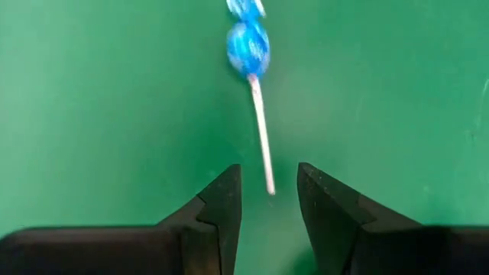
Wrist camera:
The forward distance from the fingertips along the approach axis to the blue lollipop at (247, 46) is 2 cm.
Along its own axes, the gripper should go toward the blue lollipop at (247, 46) by 1 cm left and 5 cm up.
